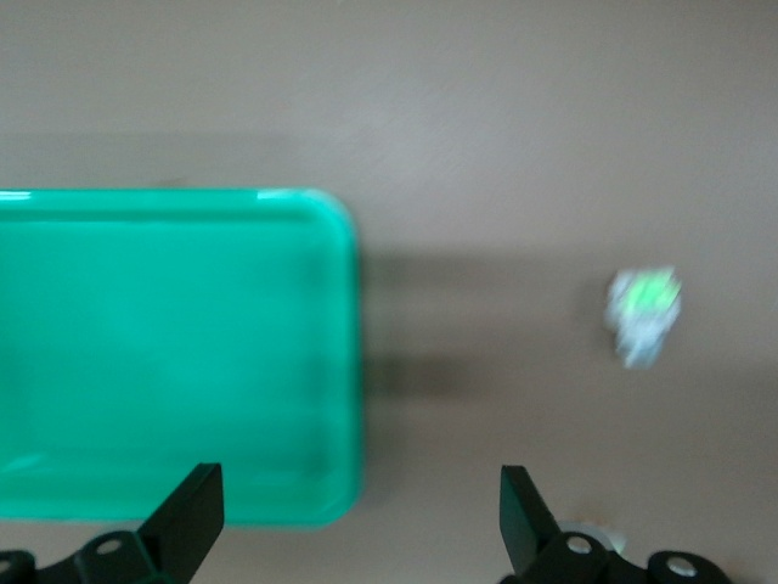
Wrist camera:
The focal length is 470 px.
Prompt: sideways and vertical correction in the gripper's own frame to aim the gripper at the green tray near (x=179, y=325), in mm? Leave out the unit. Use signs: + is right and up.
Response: -164, 20

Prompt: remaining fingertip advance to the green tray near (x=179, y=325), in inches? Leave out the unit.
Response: 8.6

